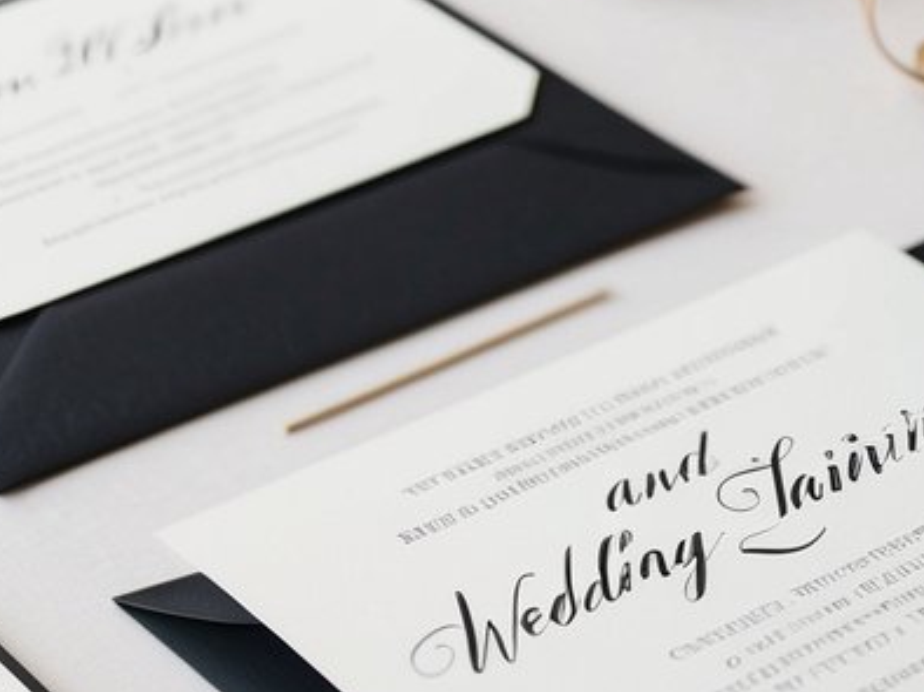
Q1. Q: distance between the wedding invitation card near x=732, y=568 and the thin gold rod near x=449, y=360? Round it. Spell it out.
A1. Eight centimetres.

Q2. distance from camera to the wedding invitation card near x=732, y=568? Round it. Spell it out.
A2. Seventy-seven centimetres.

